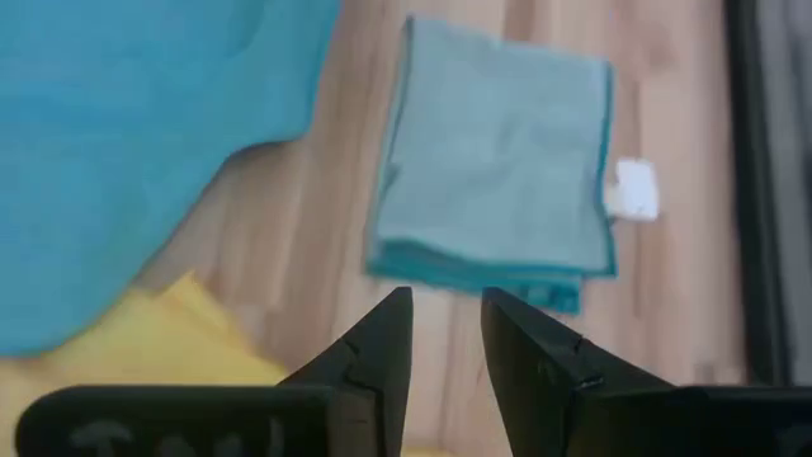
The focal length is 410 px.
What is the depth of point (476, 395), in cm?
27.1
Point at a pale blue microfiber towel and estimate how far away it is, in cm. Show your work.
Position in the image: (489, 220)
Edge pixels: (383, 144), (602, 184)
Size in the image = √((602 − 383)² + (184 − 144)²) = 223 px
True size ≈ 17.6 cm
Distance = focal length × true size ÷ size in the image = 410 × 17.6 ÷ 223 = 32.4 cm
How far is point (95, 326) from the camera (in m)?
0.228
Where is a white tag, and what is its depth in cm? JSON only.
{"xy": [629, 197], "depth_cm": 33.0}
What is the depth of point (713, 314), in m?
0.324
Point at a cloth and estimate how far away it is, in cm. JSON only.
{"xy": [150, 84], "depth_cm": 26.4}
